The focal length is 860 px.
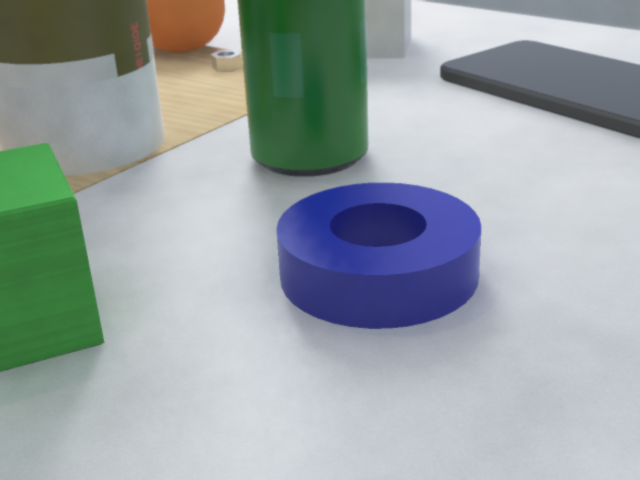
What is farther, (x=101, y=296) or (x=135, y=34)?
(x=135, y=34)

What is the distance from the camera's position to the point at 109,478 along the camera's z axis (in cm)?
21.0

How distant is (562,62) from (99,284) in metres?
0.295

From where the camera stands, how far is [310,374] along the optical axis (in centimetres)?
24.4

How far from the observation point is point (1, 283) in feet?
0.785

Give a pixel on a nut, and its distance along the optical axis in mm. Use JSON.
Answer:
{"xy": [226, 60], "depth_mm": 506}

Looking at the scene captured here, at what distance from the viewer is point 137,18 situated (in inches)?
14.68

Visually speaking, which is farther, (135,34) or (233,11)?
(233,11)

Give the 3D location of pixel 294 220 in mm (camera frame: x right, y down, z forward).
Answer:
(-9, -7, 288)

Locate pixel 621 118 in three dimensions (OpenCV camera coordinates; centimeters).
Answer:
(13.8, -5.6, 39.2)

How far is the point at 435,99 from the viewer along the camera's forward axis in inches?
17.72

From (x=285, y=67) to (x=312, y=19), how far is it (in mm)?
22

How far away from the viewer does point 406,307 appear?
10.21 inches

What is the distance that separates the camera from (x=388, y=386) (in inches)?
9.34

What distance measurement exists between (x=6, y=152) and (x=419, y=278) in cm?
13.5

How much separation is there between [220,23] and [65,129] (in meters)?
0.200

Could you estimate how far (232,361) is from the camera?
251 mm

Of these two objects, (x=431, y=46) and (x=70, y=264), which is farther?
(x=431, y=46)
